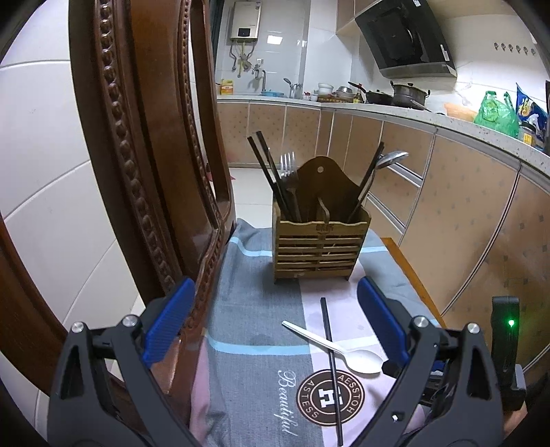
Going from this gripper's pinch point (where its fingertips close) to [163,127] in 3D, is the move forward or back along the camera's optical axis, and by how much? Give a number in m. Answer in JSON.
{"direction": "forward", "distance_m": 0.035}

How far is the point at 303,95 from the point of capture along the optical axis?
6.673 feet

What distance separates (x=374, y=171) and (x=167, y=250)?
307 mm

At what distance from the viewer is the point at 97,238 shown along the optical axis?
0.49m

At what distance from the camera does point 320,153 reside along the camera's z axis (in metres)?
2.04

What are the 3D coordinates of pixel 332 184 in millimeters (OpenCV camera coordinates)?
(93, -56, 329)

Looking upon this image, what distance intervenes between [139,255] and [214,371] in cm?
16.8

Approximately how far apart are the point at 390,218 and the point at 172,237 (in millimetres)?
1014

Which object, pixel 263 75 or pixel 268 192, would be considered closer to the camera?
pixel 268 192

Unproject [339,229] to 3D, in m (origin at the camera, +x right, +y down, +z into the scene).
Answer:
(0.093, 0.015, 0.296)

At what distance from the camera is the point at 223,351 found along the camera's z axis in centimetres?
23.4

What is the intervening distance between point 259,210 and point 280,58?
1.99 meters

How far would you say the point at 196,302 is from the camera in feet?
0.66

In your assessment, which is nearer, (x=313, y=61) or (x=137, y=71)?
(x=137, y=71)

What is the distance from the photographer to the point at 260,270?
0.38 meters

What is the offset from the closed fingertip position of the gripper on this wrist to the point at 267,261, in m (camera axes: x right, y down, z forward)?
(-0.015, 0.047, 0.273)

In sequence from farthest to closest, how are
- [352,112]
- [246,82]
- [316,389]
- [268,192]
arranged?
[246,82] → [268,192] → [352,112] → [316,389]

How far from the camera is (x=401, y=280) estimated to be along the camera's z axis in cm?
34.6

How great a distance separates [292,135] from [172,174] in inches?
83.81

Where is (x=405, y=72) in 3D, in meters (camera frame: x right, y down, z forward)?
(1.079, -1.208, 1.179)

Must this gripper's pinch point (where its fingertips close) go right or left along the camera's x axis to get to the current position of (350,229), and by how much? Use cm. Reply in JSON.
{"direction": "right", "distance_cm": 11.2}

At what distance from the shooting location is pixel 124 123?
10.7cm

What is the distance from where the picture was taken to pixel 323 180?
0.32 m

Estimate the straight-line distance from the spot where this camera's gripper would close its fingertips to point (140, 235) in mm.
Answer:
100

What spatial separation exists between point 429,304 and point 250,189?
160.6 cm

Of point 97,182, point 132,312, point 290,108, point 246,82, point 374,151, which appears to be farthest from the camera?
point 246,82

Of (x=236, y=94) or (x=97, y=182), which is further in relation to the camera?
(x=236, y=94)
